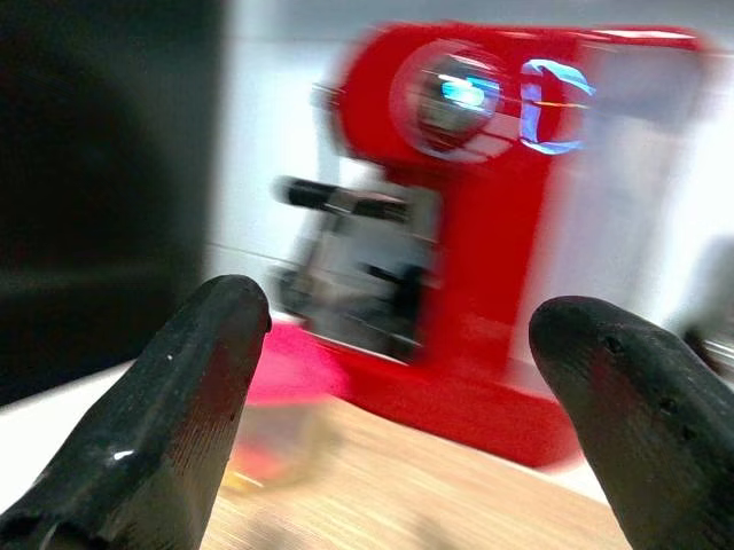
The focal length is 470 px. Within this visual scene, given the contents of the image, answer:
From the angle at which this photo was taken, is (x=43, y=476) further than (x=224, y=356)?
No

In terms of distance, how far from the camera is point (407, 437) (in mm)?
331

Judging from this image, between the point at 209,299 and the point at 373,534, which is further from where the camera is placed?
the point at 373,534

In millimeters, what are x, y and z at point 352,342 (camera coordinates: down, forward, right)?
(60, 385, -15)

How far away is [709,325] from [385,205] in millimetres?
266

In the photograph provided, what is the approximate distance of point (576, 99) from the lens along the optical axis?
0.919 feet

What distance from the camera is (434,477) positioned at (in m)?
0.289

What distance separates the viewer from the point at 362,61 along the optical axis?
0.320 m

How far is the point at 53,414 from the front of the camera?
11.40 inches

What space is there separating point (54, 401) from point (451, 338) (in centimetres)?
27.0

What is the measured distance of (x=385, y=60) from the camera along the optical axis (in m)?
0.313

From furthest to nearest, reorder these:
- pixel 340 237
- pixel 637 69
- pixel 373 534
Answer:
pixel 340 237, pixel 637 69, pixel 373 534

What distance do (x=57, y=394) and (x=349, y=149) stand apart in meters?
0.263

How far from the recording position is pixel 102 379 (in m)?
0.341

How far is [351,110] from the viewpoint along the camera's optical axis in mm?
326

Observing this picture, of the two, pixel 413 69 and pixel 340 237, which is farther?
pixel 340 237

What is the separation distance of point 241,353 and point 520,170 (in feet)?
0.828

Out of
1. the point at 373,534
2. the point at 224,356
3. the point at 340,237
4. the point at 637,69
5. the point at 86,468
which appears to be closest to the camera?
the point at 86,468

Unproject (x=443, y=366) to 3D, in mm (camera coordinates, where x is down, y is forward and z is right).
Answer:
(69, 330, 52)

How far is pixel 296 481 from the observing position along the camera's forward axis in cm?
25.9

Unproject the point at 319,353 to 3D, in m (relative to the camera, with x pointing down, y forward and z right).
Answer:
(0.051, 0.281, -0.031)

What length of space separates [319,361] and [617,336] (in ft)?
0.683

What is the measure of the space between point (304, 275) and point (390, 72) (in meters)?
0.177
